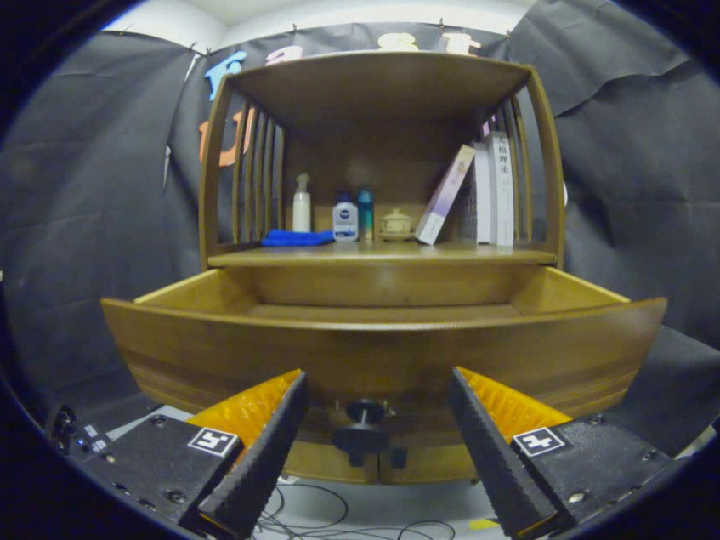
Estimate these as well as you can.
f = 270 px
[request] I need the depth offset of the spot at <386, 118> relative to the spot at <553, 247>, please.
[reply] Roughly 0.265 m farther from the camera.
[request] Who's farther from the camera here, the spot at <554, 345> or the spot at <188, 201>?
[reply] The spot at <188, 201> is further away.
[request] How far apart are the spot at <386, 118> and the spot at <331, 238> in real space, point to point?
[reply] Just about 0.378 m.
[request] How far is the spot at <331, 238> from where the picture was taken?
[reply] Maybe 0.643 m.
[request] What distance is there between the spot at <434, 77> and the spot at <553, 247>?
[reply] Around 0.405 m, point to point.
